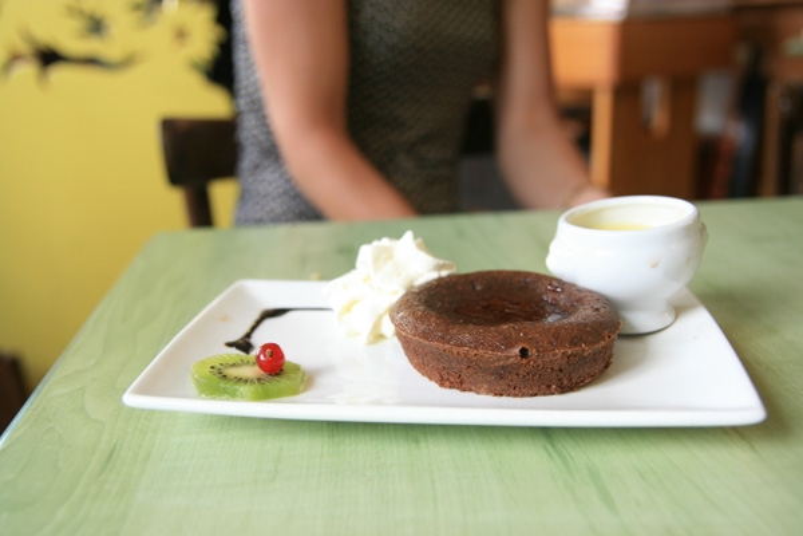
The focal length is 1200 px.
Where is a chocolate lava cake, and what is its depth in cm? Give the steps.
Pixel: (506, 332)
Endpoints: (394, 324), (613, 338)
Apparent size = sqrt((613 - 394)**2 + (338 - 324)**2) = 219 px
Real size ~ 8.7 cm
Distance = focal length * real size / apparent size = 1200 * 8.7 / 219 = 47.7 cm
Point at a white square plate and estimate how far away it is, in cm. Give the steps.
Pixel: (402, 393)
Endpoints: (155, 361), (755, 393)
Apparent size = sqrt((755 - 155)**2 + (393 - 361)**2) = 601 px
Real size ~ 24.0 cm
Distance = focal length * real size / apparent size = 1200 * 24.0 / 601 = 47.9 cm
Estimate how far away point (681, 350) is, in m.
0.494
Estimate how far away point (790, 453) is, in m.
0.432
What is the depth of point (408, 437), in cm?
45.4
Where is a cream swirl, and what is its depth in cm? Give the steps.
Pixel: (382, 284)
Endpoints: (339, 323), (424, 245)
Apparent size = sqrt((424 - 339)**2 + (323 - 245)**2) = 115 px
Real size ~ 5.3 cm
Distance = focal length * real size / apparent size = 1200 * 5.3 / 115 = 55.3 cm
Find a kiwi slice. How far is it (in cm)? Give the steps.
Pixel: (245, 378)
Endpoints: (193, 375), (303, 383)
Apparent size = sqrt((303 - 193)**2 + (383 - 375)**2) = 110 px
Real size ~ 4.4 cm
Distance = focal length * real size / apparent size = 1200 * 4.4 / 110 = 48.0 cm
